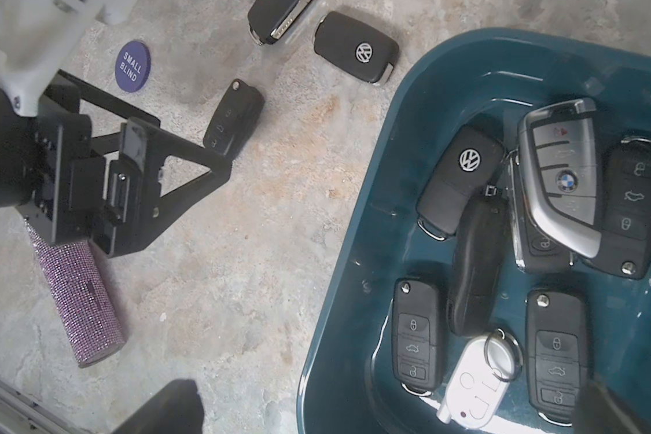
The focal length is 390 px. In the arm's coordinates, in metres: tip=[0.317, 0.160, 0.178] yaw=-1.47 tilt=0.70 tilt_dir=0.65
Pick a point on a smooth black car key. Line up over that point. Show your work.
Smooth black car key: at (417, 297)
Where the gripper would land: (484, 296)
Gap right in the picture ≈ -0.043 m
Gap up in the picture ≈ -0.005 m
Picture right, in the arm's axes = (cos(yaw), sin(yaw)) = (cos(-1.47), sin(-1.47)) = (0.101, -0.995)
Picture up, in the arm's axes = (-sin(yaw), cos(yaw)) = (0.995, 0.101)
Move = gap right * picture right + gap up * picture up = -0.043 * (0.101, -0.995) + (-0.005) * (0.995, 0.101) = (-0.009, 0.042) m
Target = tip + move = (0.317, 0.160) + (-0.009, 0.042) = (0.308, 0.202) m
Distance to move = sqrt((-0.009)^2 + 0.042^2) = 0.043 m
Lined up already (within 0.02 m)? 0.043 >= 0.02, so no
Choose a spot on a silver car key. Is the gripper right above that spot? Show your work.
Silver car key: at (559, 172)
Where the gripper would land: (484, 296)
Gap right in the picture ≈ 0.042 m
Gap up in the picture ≈ 0.064 m
Picture right, in the arm's axes = (cos(yaw), sin(yaw)) = (cos(-1.47), sin(-1.47)) = (0.101, -0.995)
Picture up, in the arm's axes = (-sin(yaw), cos(yaw)) = (0.995, 0.101)
Move = gap right * picture right + gap up * picture up = 0.042 * (0.101, -0.995) + 0.064 * (0.995, 0.101) = (0.068, -0.035) m
Target = tip + move = (0.317, 0.160) + (0.068, -0.035) = (0.385, 0.125) m
Distance to move = sqrt(0.068^2 + (-0.035)^2) = 0.076 m
Lined up (within 0.02 m)? 0.076 >= 0.02, so no
